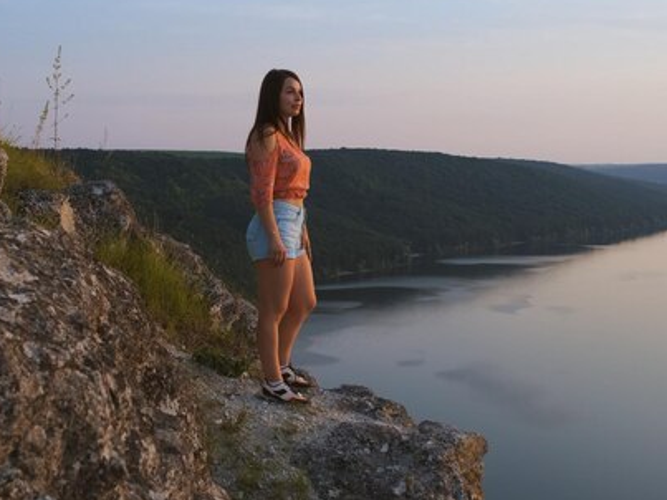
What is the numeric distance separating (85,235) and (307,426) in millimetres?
2935

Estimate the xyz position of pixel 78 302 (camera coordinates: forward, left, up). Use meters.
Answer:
(3.19, 1.13, -0.23)

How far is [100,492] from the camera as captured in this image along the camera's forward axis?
2651 millimetres

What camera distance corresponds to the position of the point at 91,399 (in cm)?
282

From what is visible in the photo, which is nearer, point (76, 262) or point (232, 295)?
point (76, 262)

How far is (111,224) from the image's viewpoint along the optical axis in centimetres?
741

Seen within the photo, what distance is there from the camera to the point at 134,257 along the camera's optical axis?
22.5 ft

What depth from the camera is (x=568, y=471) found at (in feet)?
113

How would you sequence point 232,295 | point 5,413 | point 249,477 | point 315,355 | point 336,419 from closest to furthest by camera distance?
point 5,413 → point 249,477 → point 336,419 → point 232,295 → point 315,355

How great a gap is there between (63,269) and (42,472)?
1119mm

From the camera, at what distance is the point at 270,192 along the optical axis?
460cm

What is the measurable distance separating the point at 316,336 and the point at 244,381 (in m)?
48.1

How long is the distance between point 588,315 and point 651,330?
5.75m

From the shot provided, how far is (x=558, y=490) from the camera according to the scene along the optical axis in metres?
32.6

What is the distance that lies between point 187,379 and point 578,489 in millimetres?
31489

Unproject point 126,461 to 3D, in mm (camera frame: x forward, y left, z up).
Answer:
(2909, 832, -847)

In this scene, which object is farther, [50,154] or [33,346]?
[50,154]

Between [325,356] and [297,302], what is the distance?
43.3m

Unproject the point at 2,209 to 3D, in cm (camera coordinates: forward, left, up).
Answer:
(357, 166, 20)

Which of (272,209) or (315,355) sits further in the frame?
(315,355)

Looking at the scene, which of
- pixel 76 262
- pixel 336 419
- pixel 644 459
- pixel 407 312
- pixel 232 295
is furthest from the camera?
pixel 407 312

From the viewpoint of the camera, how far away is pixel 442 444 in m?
5.10

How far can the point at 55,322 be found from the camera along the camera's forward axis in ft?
9.60
